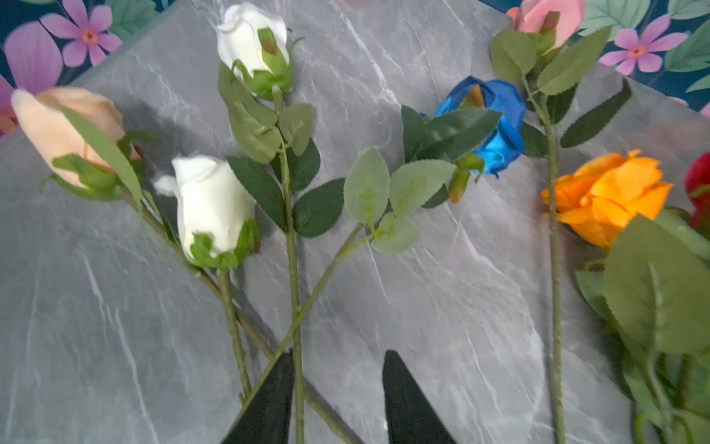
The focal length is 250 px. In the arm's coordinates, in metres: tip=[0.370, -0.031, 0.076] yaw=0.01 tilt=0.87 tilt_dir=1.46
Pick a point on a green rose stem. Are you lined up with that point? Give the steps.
Green rose stem: at (223, 273)
Going straight down, the gripper lands at: (324, 355)
Offset right in the picture ≈ -0.060 m
Offset up in the picture ≈ 0.042 m
Picture right, in the arm's axes = (cos(yaw), sin(yaw)) = (cos(0.01), sin(0.01)) = (1.000, 0.010)
Picture up, in the arm's axes = (-sin(yaw), cos(yaw)) = (-0.010, 1.000)
Move = offset right * picture right + offset up * picture up = -0.060 * (1.000, 0.010) + 0.042 * (-0.010, 1.000) = (-0.060, 0.041) m
Target = tip + move = (0.370, -0.031) + (-0.060, 0.041) = (0.310, 0.010) m
Length of the move = sqrt((-0.060)^2 + 0.041^2) = 0.073 m
Lined up (within 0.02 m)? 0.073 >= 0.02, so no
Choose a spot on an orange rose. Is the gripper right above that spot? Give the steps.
Orange rose: at (615, 188)
Going straight down, the gripper lands at: (324, 355)
Offset right in the picture ≈ 0.182 m
Offset up in the picture ≈ 0.090 m
Picture right, in the arm's axes = (cos(yaw), sin(yaw)) = (cos(0.01), sin(0.01)) = (1.000, 0.010)
Picture up, in the arm's axes = (-sin(yaw), cos(yaw)) = (-0.010, 1.000)
Move = offset right * picture right + offset up * picture up = 0.182 * (1.000, 0.010) + 0.090 * (-0.010, 1.000) = (0.181, 0.092) m
Target = tip + move = (0.370, -0.031) + (0.181, 0.092) = (0.551, 0.061) m
Length of the move = sqrt(0.181^2 + 0.092^2) = 0.203 m
Lined up (within 0.02 m)? 0.203 >= 0.02, so no
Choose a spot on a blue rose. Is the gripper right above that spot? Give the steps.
Blue rose: at (501, 148)
Going straight down, the gripper lands at: (324, 355)
Offset right in the picture ≈ 0.111 m
Offset up in the picture ≈ 0.116 m
Picture right, in the arm's axes = (cos(yaw), sin(yaw)) = (cos(0.01), sin(0.01)) = (1.000, 0.010)
Picture up, in the arm's axes = (-sin(yaw), cos(yaw)) = (-0.010, 1.000)
Move = offset right * picture right + offset up * picture up = 0.111 * (1.000, 0.010) + 0.116 * (-0.010, 1.000) = (0.110, 0.117) m
Target = tip + move = (0.370, -0.031) + (0.110, 0.117) = (0.480, 0.086) m
Length of the move = sqrt(0.110^2 + 0.117^2) = 0.161 m
Lined up (within 0.02 m)? 0.161 >= 0.02, so no
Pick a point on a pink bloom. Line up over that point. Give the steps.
Pink bloom: at (90, 36)
Going straight down, the gripper lands at: (324, 355)
Offset right in the picture ≈ -0.227 m
Offset up in the picture ≈ 0.262 m
Picture right, in the arm's axes = (cos(yaw), sin(yaw)) = (cos(0.01), sin(0.01)) = (1.000, 0.010)
Picture up, in the arm's axes = (-sin(yaw), cos(yaw)) = (-0.010, 1.000)
Move = offset right * picture right + offset up * picture up = -0.227 * (1.000, 0.010) + 0.262 * (-0.010, 1.000) = (-0.230, 0.260) m
Target = tip + move = (0.370, -0.031) + (-0.230, 0.260) = (0.140, 0.229) m
Length of the move = sqrt((-0.230)^2 + 0.260^2) = 0.347 m
Lined up already (within 0.02 m)? 0.347 >= 0.02, so no
